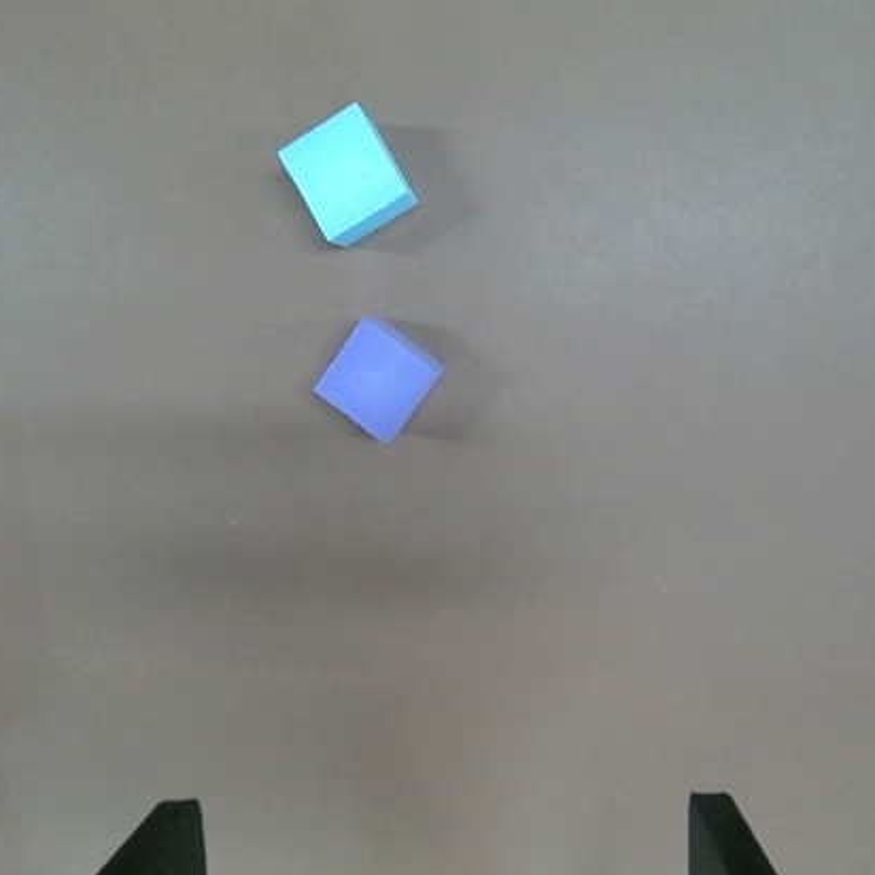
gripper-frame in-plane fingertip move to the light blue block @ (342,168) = Left 8.4 centimeters; up 23.0 centimeters.
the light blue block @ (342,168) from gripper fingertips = 44.5 centimeters.
